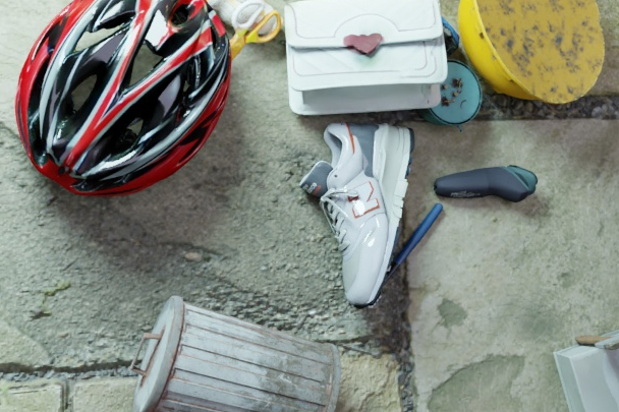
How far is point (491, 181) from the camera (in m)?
1.22
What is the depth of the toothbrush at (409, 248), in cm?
119.2
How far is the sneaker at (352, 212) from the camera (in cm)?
115.2
